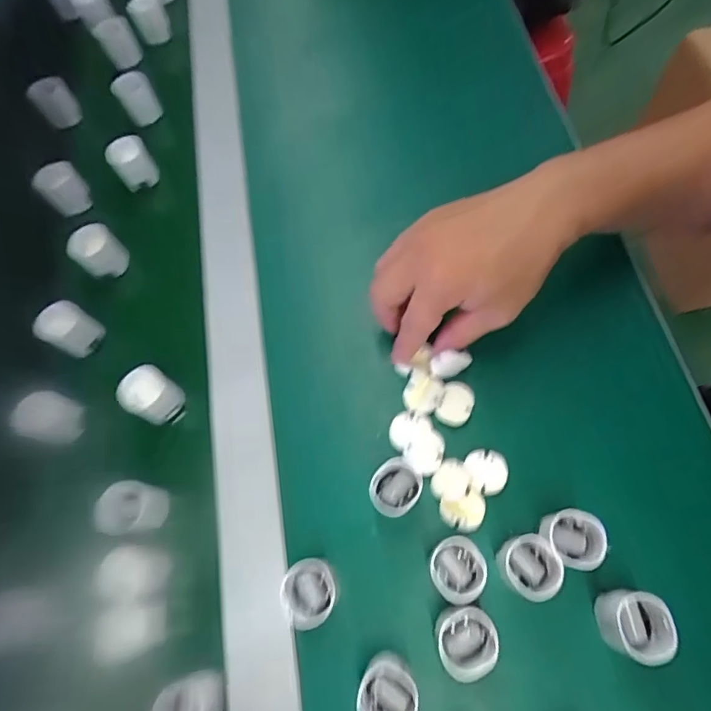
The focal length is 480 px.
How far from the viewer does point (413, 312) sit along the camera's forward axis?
307 millimetres

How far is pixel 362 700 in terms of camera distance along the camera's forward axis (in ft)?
0.828

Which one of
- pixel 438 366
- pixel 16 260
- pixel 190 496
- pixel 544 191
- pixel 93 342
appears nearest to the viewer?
pixel 544 191

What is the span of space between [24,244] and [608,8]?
1.014m

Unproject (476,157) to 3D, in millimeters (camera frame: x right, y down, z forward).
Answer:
(247, -402, 964)

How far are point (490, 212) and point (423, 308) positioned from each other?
72 mm

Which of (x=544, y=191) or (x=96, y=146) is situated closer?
(x=544, y=191)

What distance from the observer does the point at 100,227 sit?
15.50 inches

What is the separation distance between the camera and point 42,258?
1.435 ft

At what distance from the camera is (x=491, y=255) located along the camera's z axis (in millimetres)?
288

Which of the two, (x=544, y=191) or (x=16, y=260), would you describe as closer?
(x=544, y=191)

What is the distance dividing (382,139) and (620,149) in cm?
58.5

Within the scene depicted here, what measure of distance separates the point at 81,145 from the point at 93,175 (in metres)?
0.039

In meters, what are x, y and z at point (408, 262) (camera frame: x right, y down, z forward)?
(0.034, -0.060, 0.305)

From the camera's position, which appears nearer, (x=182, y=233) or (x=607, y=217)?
(x=607, y=217)

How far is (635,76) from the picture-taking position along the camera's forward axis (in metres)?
0.984

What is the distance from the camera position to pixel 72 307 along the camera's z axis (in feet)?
1.210

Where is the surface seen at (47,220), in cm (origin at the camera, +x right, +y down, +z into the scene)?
(-27.9, -12.3, 44.2)

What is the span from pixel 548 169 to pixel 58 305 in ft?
1.173

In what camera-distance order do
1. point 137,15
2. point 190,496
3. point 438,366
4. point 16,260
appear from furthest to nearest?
point 190,496 → point 137,15 → point 16,260 → point 438,366

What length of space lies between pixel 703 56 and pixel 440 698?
143.0 cm

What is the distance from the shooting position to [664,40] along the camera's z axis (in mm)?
949

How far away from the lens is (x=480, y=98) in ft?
2.828
